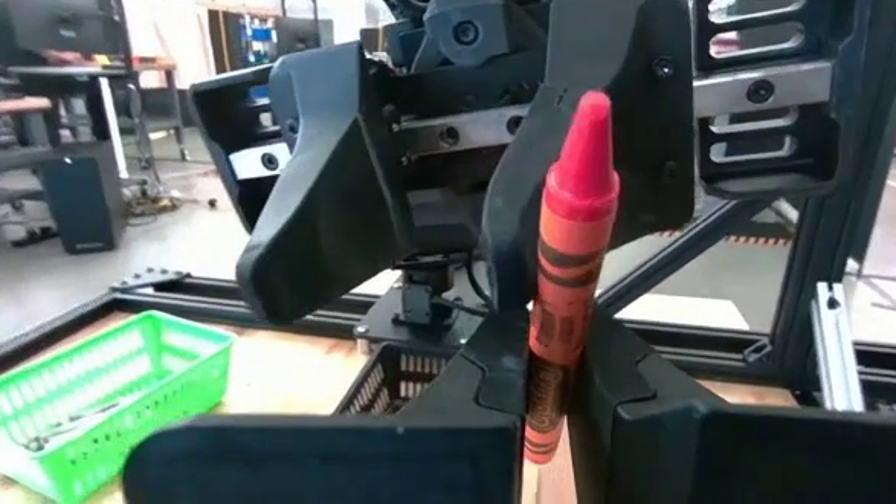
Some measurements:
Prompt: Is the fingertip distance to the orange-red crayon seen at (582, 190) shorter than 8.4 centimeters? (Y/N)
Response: Y

